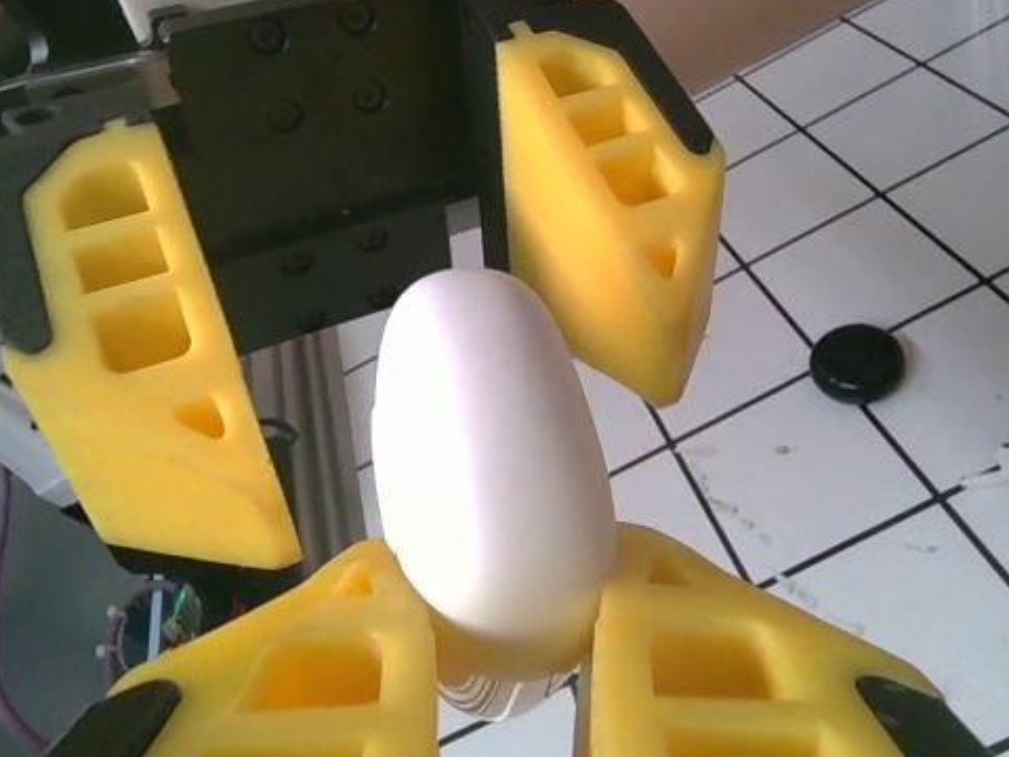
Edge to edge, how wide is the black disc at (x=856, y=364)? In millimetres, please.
48 millimetres
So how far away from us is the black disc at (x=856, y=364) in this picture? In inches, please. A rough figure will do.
18 inches
